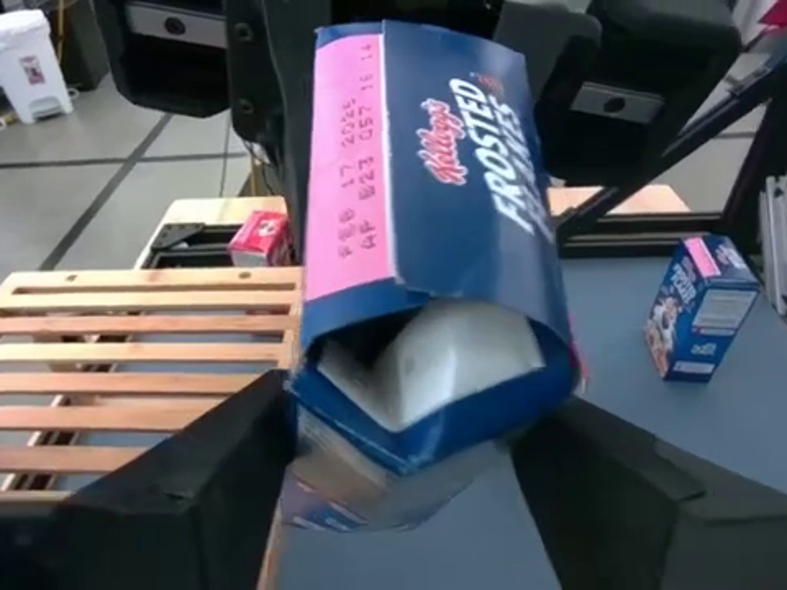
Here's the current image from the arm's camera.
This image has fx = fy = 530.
The straight-line distance between the gripper tips and the blue cereal box at (709,289) is 17.0 inches.
Along the gripper's pointing direction, the small red cardboard cereal box at (259,245) lies ahead of the fingertips by 15.8 inches.
The lateral correction needed for the small red cardboard cereal box at (259,245) is to the left.
